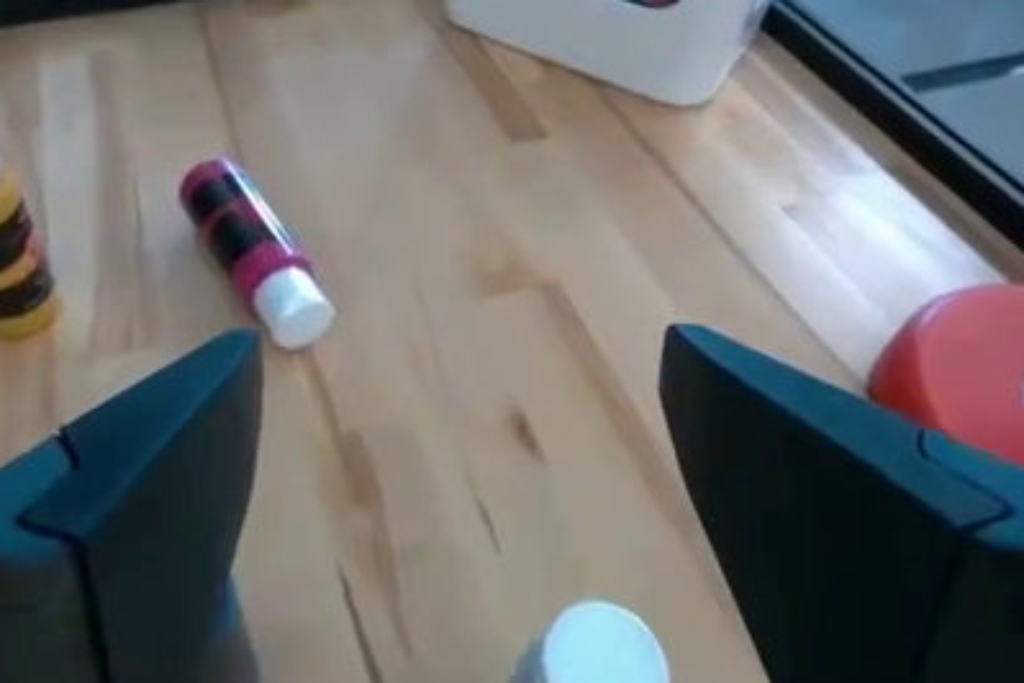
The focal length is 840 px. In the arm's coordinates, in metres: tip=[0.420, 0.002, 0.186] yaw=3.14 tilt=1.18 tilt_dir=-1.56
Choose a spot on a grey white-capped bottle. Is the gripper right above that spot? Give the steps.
Grey white-capped bottle: pixel (594, 656)
Where the gripper would land: below the picture
Error right in the picture ~ 0.027 m
Error up in the picture ~ 0.000 m
Picture right, in the arm's axes = (cos(yaw), sin(yaw)) = (cos(3.14), sin(3.14)) = (-1.000, 0.002)
Picture up, in the arm's axes = (-sin(yaw), cos(yaw)) = (-0.002, -1.000)
Move = error right * picture right + error up * picture up = 0.027 * (-1.000, 0.002) + 0.000 * (-0.002, -1.000) = (-0.027, 0.000) m
Target = tip + move = (0.420, 0.002) + (-0.027, 0.000) = (0.393, 0.002) m
Distance to move = sqrt((-0.027)**2 + 0.000**2) = 0.027 m
Lined up (within 0.02 m)? 0.027 >= 0.02, so no
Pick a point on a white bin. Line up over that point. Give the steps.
White bin: pixel (660, 52)
Where the gripper would land: below the picture
Error right in the picture ~ 0.125 m
Error up in the picture ~ 0.335 m
Picture right, in the arm's axes = (cos(yaw), sin(yaw)) = (cos(3.14), sin(3.14)) = (-1.000, 0.002)
Picture up, in the arm's axes = (-sin(yaw), cos(yaw)) = (-0.002, -1.000)
Move = error right * picture right + error up * picture up = 0.125 * (-1.000, 0.002) + 0.335 * (-0.002, -1.000) = (-0.126, -0.335) m
Target = tip + move = (0.420, 0.002) + (-0.126, -0.335) = (0.294, -0.333) m
Distance to move = sqrt((-0.126)**2 + (-0.335)**2) = 0.358 m
Lined up already (within 0.02 m)? 0.358 >= 0.02, so no
